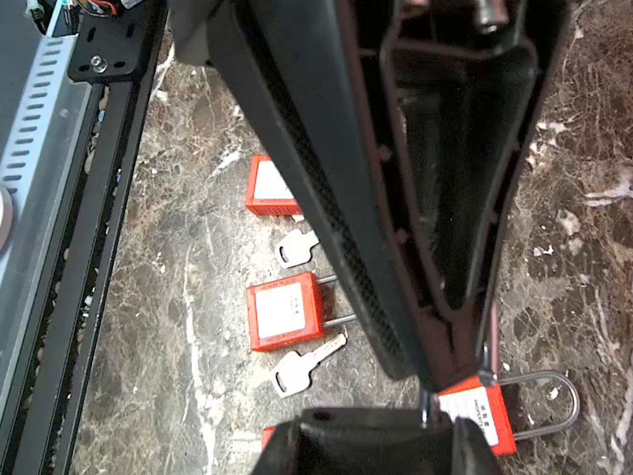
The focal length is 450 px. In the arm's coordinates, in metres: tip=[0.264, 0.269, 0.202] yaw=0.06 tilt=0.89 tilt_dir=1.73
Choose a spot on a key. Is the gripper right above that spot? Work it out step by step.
Key: at (427, 409)
Where the gripper would land: (365, 443)
Offset right in the picture ≈ 0.013 m
Offset up in the picture ≈ 0.006 m
Picture right, in the arm's axes = (cos(yaw), sin(yaw)) = (cos(0.06), sin(0.06)) = (0.998, 0.060)
Picture up, in the arm's axes = (-sin(yaw), cos(yaw)) = (-0.060, 0.998)
Move = offset right × picture right + offset up × picture up = 0.013 × (0.998, 0.060) + 0.006 × (-0.060, 0.998) = (0.013, 0.007) m
Target = tip + move = (0.264, 0.269) + (0.013, 0.007) = (0.277, 0.276) m
Distance to move = √(0.013² + 0.007²) = 0.015 m
Lined up (within 0.02 m)? 0.015 < 0.02, so yes
